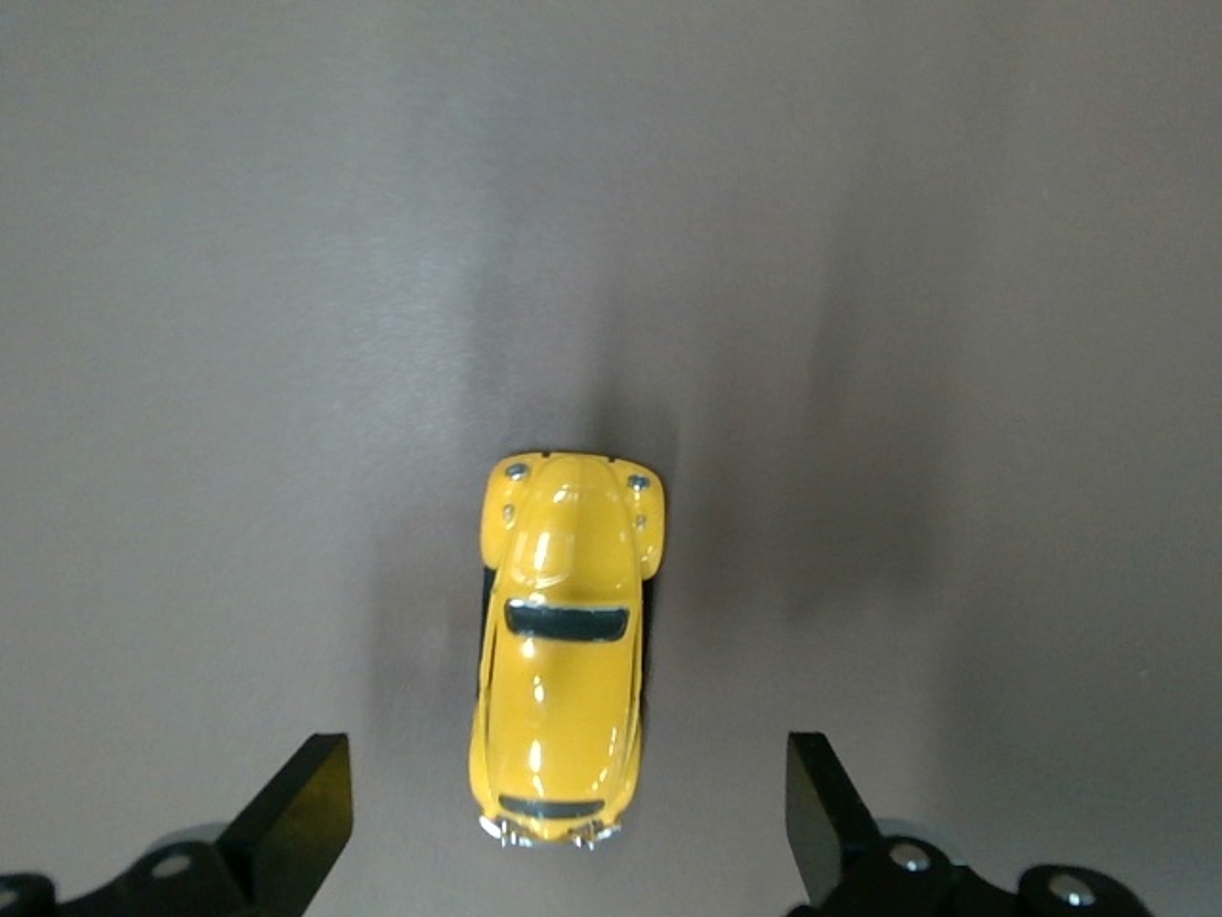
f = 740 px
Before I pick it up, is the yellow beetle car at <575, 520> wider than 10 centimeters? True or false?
False.
